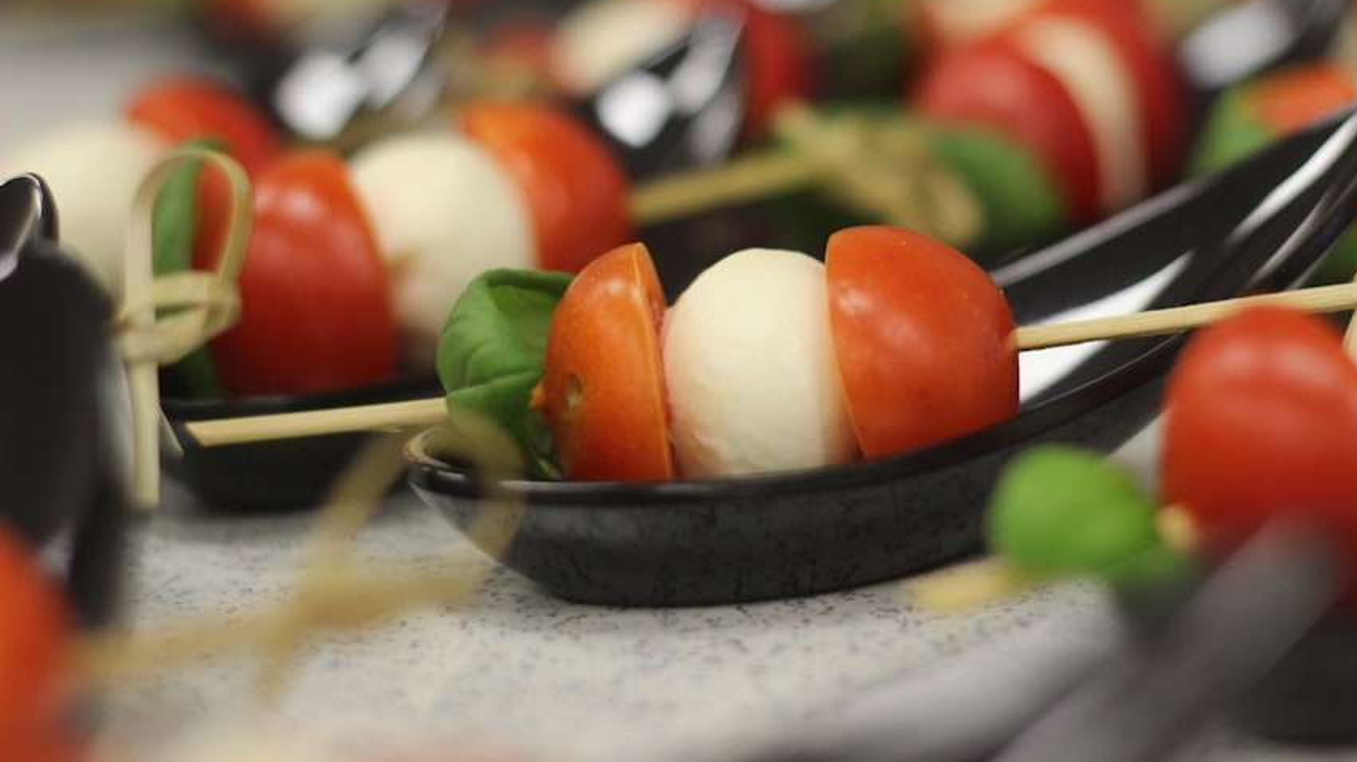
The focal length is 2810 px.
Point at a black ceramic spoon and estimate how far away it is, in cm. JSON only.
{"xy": [949, 479], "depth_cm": 26.6}
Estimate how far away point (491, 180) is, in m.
0.314
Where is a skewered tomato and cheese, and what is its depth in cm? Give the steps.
Position in the image: (777, 361)
Opposite edges: (538, 384), (1011, 332)
Apparent size = √((1011 − 538)² + (384 − 332)²) = 476 px
Real size ≈ 4.5 cm
Distance = focal length × real size / apparent size = 2810 × 4.5 / 476 = 26.6 cm
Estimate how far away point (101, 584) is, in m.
0.239
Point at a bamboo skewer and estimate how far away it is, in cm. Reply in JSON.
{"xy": [1088, 330], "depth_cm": 26.1}
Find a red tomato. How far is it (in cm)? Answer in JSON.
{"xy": [1295, 448], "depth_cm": 22.8}
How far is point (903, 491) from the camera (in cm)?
26.4
